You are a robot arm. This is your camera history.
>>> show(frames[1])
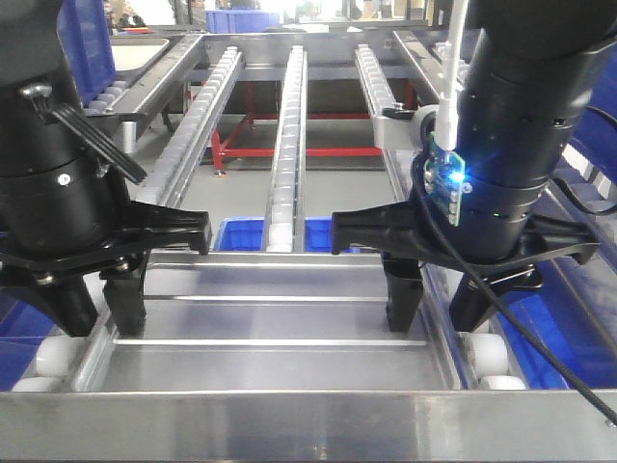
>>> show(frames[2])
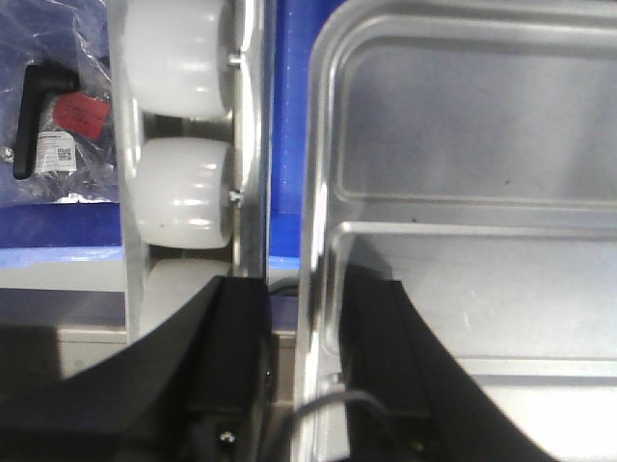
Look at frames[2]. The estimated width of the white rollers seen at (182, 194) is 0.026 meters.
